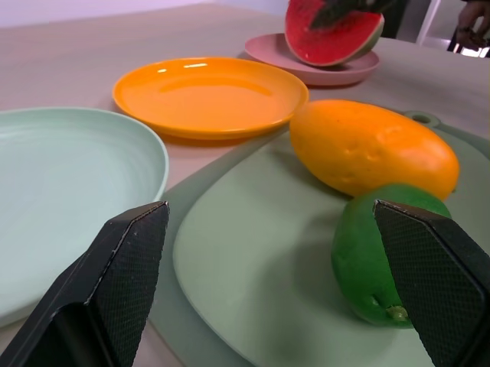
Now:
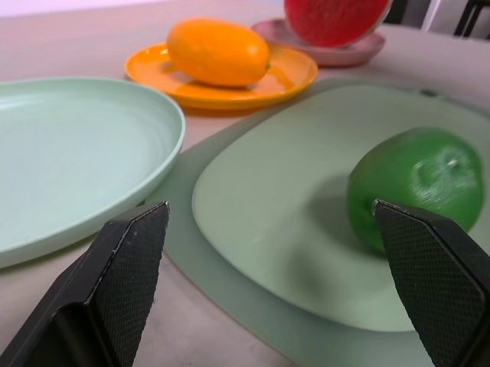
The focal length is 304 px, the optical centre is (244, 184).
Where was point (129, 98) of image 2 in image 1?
[114, 128]
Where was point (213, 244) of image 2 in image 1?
[192, 302]
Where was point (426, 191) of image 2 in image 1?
hidden
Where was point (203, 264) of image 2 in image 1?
[181, 328]
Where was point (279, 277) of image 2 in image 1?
[260, 342]
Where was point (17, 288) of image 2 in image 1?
out of view
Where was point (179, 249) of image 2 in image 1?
[157, 309]
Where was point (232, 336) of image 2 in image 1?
out of view
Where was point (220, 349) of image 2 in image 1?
out of view
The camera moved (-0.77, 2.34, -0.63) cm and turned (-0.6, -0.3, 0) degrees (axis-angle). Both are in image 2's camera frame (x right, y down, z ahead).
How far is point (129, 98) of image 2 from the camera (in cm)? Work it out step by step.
Same point in image 1: (114, 128)
Lens distortion: small
Without the rotation = (114, 128) rotated by (0.6, 0.3, 0) degrees = (116, 125)
Shift in y = 125 - 98 = 27 px
Pixels from centre = 125 - 184 = -59 px
Depth = (focal length · move down - pixels from centre · move ahead) / shift = (304 · 2.34 - (-59) · (-0.63)) / 27 = (711.36 - 37.17) / 27 = 674.19 / 27 = 25.0 cm
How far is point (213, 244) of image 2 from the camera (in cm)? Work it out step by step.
Same point in image 1: (192, 302)
Lens distortion: small
Without the rotation = (192, 302) rotated by (0.6, 0.3, 0) degrees = (194, 298)
Shift in y = 298 - 244 = 54 px
Pixels from centre = 298 - 184 = 114 px
Depth = (focal length · move down - pixels from centre · move ahead) / shift = (304 · 2.34 - 114 · (-0.63)) / 54 = (711.36 - (-71.82)) / 54 = 783.18 / 54 = 14.5 cm
